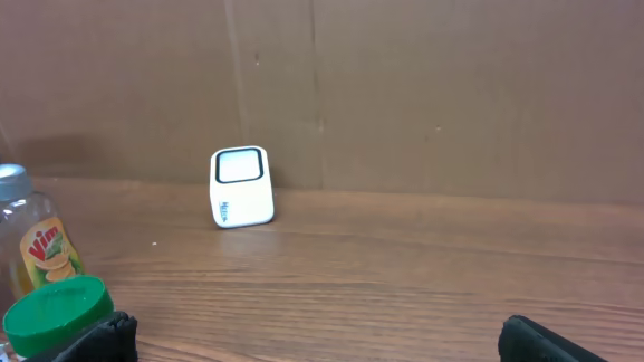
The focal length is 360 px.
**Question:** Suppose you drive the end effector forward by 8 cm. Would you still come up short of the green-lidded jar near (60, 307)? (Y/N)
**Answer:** Y.

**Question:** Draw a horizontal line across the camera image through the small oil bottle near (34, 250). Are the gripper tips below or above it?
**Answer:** Below.

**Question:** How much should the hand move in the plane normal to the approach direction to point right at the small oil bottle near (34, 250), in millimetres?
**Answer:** 275 left and 111 down

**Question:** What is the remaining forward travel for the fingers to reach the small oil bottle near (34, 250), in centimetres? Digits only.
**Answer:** 21

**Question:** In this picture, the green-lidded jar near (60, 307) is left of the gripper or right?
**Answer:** left

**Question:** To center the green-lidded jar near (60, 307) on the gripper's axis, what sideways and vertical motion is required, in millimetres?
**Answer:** 201 left and 114 down

